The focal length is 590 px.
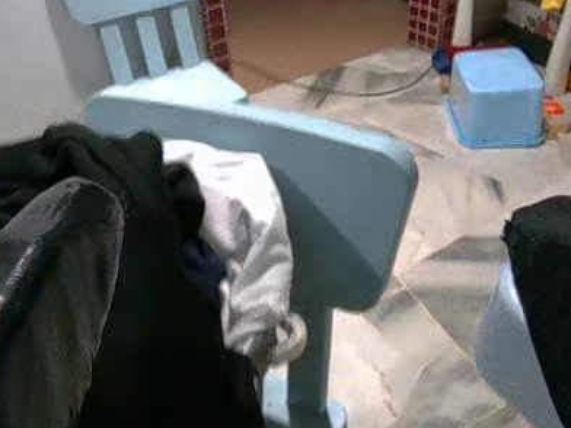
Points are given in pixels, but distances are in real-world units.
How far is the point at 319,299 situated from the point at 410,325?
643 millimetres

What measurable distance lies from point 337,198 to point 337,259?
66 millimetres

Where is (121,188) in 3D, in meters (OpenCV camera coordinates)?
(-0.098, -0.015, 0.344)

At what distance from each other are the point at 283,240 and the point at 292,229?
3.78 inches

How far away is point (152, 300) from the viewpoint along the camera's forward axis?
0.32 metres

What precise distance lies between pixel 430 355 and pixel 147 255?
915mm

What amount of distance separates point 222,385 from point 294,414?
41.1 centimetres

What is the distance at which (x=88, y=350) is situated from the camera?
8.6 cm

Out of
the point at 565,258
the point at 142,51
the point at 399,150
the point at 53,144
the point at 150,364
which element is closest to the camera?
the point at 565,258

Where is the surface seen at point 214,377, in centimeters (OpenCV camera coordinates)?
(-4.0, 9.1, 33.0)

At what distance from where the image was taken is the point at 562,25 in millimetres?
1761

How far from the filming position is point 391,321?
1206 mm

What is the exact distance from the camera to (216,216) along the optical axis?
1.654 ft

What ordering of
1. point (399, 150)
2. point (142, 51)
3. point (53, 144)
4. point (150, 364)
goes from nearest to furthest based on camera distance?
point (150, 364), point (53, 144), point (399, 150), point (142, 51)

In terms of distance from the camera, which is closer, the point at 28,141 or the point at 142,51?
the point at 28,141

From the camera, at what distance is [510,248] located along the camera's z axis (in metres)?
0.10

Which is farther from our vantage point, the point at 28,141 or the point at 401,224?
the point at 401,224

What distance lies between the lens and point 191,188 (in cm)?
46.6

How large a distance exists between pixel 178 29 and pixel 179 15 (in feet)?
0.12

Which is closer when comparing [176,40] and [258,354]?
[258,354]

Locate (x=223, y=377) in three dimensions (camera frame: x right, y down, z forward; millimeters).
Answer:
(-36, 92, 333)

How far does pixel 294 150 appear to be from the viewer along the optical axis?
1.770 feet

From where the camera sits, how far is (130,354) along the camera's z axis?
312 mm
